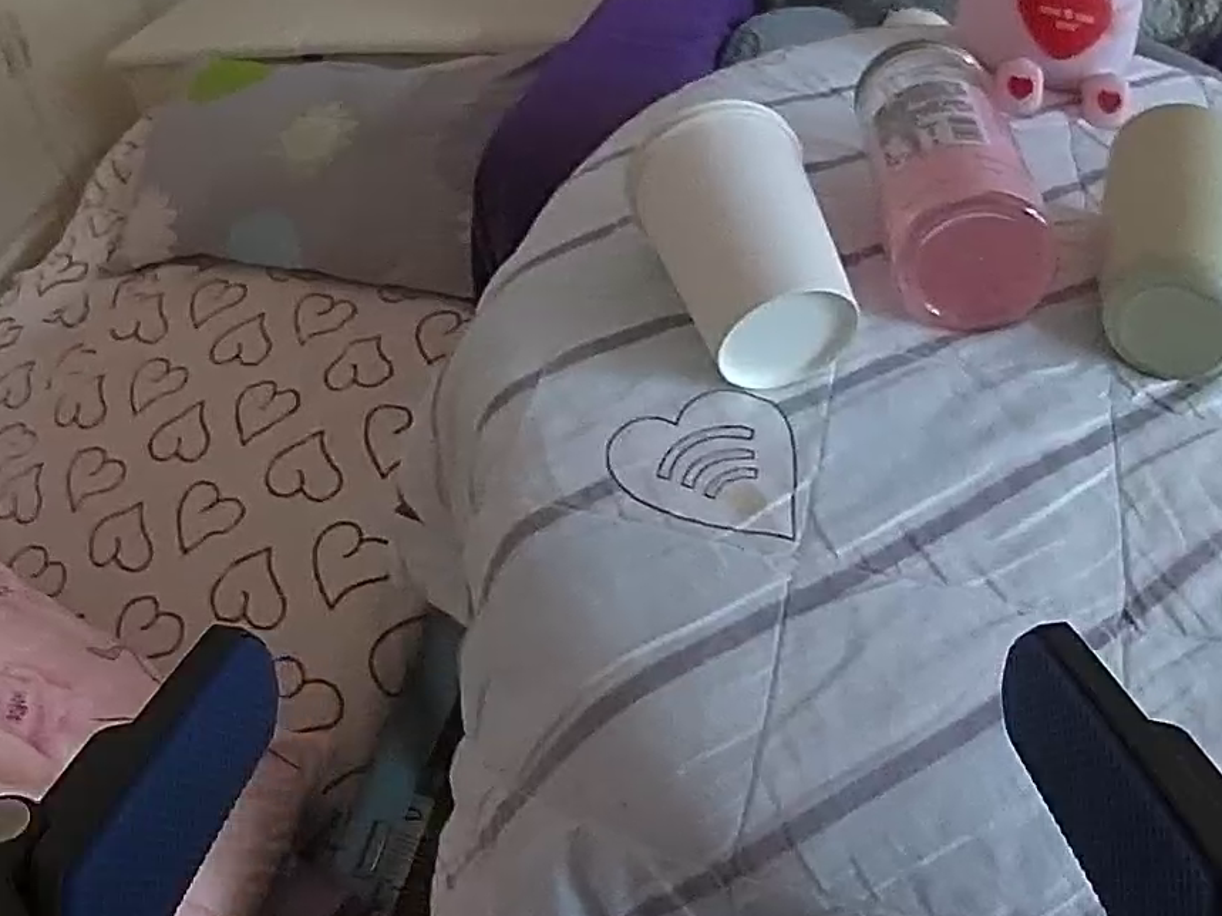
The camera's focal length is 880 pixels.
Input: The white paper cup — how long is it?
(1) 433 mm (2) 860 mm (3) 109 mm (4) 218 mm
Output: 3
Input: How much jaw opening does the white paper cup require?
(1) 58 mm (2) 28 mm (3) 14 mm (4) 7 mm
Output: 1
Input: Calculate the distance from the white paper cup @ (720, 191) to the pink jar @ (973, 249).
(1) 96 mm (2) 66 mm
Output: 1
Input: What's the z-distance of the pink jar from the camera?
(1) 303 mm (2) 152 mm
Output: 1
